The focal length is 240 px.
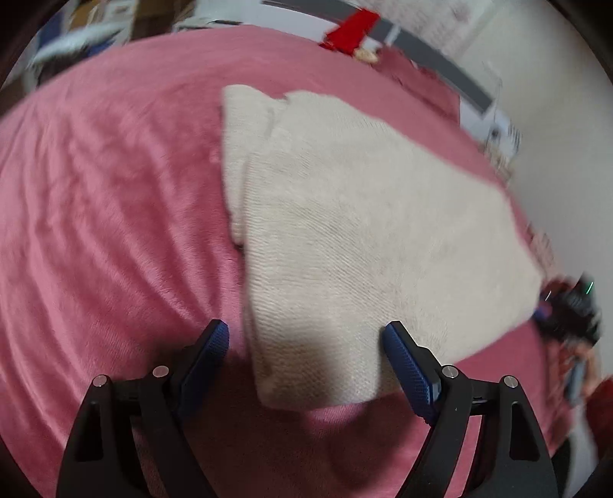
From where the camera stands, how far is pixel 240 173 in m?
0.127

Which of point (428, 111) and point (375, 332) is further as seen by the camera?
point (428, 111)

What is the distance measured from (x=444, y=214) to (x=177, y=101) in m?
0.253

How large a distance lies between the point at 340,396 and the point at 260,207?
0.098 metres

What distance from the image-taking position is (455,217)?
0.601 ft

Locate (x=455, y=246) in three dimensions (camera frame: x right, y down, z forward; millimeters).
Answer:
(124, -10, 165)

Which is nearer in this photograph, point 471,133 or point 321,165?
point 321,165

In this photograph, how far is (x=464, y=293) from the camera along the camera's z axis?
146mm

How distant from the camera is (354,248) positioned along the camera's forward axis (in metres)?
0.124

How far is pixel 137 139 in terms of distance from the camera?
0.115 m

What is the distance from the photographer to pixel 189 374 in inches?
2.48

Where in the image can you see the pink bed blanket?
(114,229)

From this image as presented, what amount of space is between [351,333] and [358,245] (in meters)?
0.048

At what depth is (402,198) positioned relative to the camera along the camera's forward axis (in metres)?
0.163

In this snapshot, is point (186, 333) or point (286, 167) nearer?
point (186, 333)

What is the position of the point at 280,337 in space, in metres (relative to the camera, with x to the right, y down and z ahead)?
(-0.010, 0.032, 0.093)

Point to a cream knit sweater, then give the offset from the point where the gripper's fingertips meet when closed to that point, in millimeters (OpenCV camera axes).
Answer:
[364,229], offset (35, -52, 3)

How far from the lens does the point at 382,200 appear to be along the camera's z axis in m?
0.153

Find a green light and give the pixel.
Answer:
[589, 288]
